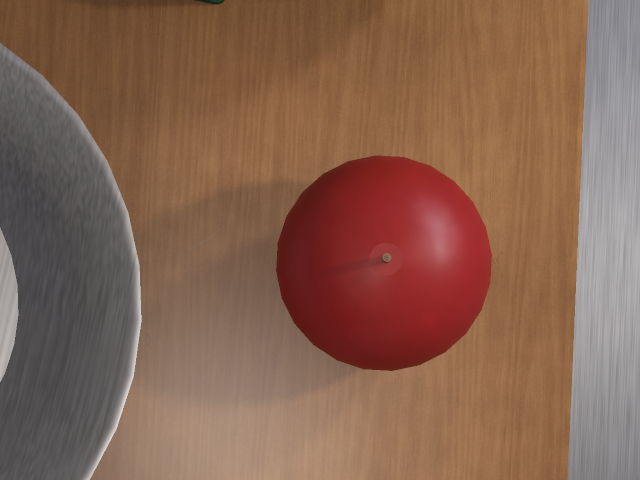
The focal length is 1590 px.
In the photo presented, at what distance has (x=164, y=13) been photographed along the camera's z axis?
533mm

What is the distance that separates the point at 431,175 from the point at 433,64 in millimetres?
62

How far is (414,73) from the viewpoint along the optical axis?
531mm

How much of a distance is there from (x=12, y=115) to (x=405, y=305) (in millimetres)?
146

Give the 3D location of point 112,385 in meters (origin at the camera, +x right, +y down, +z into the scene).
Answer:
(-0.066, 0.046, 0.505)

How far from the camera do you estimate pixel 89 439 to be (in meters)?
0.504

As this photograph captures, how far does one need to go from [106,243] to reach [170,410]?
0.199ft

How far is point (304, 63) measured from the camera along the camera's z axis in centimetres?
53.2

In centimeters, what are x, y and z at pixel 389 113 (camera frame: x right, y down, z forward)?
(2.3, -4.2, 53.0)

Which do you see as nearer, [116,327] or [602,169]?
[116,327]

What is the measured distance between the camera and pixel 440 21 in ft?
1.745

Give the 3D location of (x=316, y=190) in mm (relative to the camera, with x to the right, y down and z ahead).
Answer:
(-1, -15, 484)

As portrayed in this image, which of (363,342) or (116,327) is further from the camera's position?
(116,327)

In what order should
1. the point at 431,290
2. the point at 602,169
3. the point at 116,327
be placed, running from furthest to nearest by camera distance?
the point at 602,169 > the point at 116,327 > the point at 431,290

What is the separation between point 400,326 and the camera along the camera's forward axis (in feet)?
1.542

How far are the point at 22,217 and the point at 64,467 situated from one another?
8.3 cm

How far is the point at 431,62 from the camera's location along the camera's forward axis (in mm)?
531

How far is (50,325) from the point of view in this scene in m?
0.519

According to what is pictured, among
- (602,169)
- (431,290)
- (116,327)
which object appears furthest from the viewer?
(602,169)

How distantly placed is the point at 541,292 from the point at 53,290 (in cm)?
16.0

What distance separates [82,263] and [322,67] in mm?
103

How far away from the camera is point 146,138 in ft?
1.743

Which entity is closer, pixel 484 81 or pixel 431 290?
pixel 431 290
